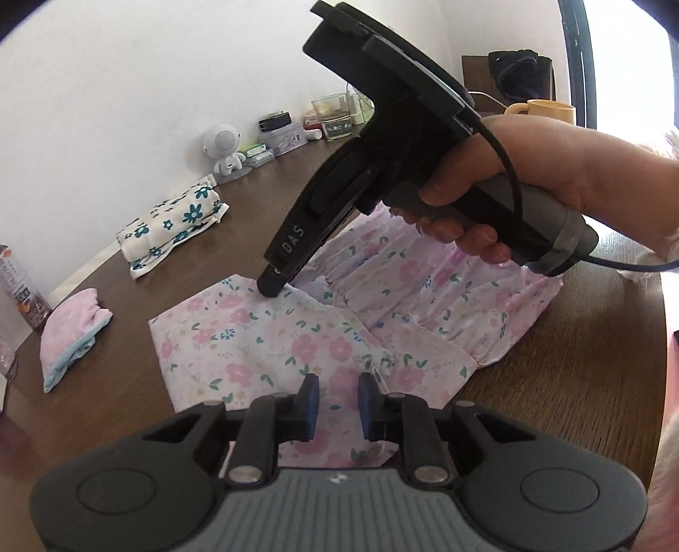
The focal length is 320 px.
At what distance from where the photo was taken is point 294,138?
68.6 cm

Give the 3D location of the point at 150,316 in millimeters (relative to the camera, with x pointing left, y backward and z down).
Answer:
(207, -301, 10)

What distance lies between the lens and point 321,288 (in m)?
0.225

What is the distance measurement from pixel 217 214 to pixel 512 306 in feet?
1.373

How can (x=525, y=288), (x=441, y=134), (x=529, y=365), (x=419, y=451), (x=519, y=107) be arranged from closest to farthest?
(x=419, y=451) < (x=441, y=134) < (x=529, y=365) < (x=525, y=288) < (x=519, y=107)

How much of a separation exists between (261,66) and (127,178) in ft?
1.421

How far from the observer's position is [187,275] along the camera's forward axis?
13.66 inches

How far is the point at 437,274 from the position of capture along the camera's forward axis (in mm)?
201

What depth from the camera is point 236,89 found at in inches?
23.49

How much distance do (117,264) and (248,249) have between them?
0.327m

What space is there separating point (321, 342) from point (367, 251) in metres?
0.096

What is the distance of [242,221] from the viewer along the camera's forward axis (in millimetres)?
418

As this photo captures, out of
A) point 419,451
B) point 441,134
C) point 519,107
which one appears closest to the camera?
point 419,451

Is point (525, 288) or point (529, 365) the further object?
point (525, 288)

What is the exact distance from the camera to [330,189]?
129 millimetres

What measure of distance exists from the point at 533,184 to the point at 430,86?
7.6 centimetres

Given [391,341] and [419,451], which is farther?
[391,341]

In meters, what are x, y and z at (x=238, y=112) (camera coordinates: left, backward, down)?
(0.244, -0.629, -0.470)

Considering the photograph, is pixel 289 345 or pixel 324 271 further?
pixel 324 271

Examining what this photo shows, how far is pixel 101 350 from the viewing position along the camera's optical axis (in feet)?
0.930

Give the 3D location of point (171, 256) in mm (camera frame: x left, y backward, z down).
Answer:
(241, -404, -73)

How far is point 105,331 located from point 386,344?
0.339 m

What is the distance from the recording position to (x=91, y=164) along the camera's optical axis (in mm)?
436
